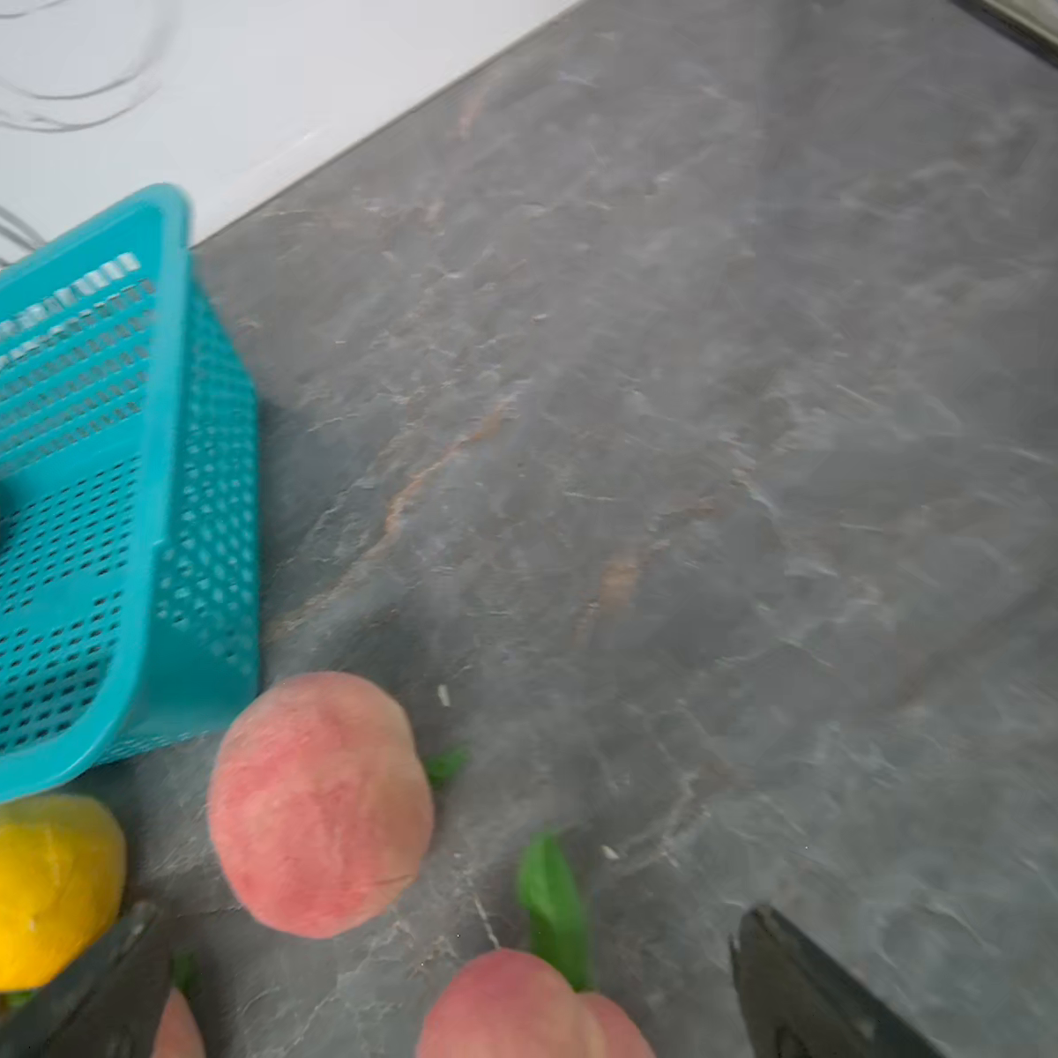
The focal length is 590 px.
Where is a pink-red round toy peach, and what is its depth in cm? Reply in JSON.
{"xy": [317, 787], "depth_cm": 18.4}
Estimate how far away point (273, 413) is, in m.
0.36
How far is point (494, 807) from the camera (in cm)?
22.4
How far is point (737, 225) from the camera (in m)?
0.29
